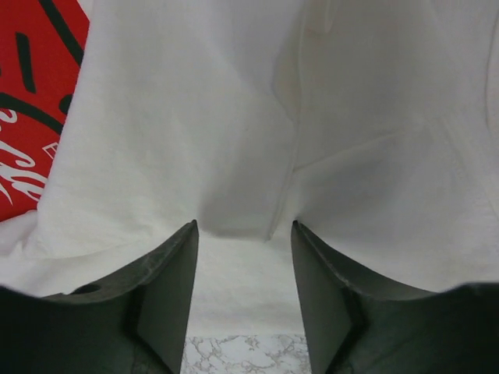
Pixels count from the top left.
1. hand lined up w/ the white cloth near column 243, row 117 to within 1 inch?
[1] Yes
[2] No
[2] No
